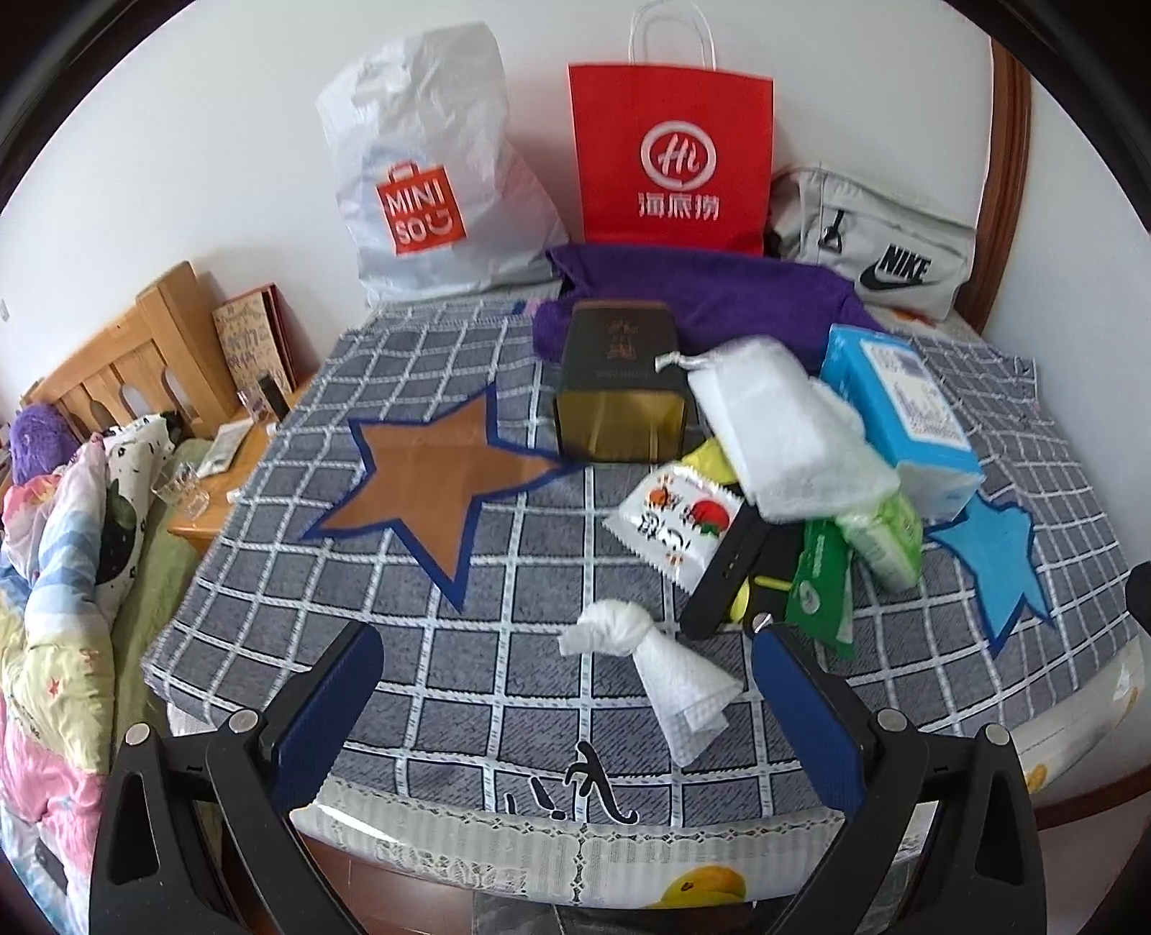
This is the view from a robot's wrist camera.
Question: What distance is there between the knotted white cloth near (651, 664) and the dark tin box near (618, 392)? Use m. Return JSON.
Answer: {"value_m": 0.150}

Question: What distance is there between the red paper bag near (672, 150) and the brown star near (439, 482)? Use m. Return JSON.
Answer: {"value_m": 0.434}

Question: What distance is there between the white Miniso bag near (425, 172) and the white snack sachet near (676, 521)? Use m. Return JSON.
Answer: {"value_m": 0.396}

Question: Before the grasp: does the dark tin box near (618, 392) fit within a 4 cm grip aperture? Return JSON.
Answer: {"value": false}

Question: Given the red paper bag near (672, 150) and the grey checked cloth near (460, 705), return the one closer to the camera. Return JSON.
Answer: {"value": "grey checked cloth"}

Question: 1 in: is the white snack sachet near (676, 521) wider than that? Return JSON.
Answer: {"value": true}

